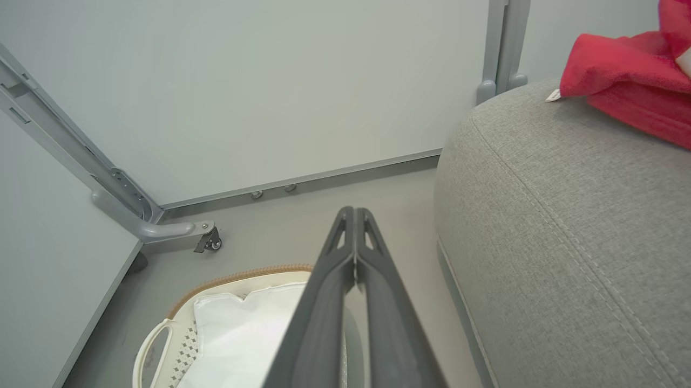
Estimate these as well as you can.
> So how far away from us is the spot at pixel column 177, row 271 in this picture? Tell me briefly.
About 0.699 m from the camera.
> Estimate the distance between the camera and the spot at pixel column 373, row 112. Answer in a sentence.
It's 0.616 m away.
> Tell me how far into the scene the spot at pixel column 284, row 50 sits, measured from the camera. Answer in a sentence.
It's roughly 0.522 m from the lens.
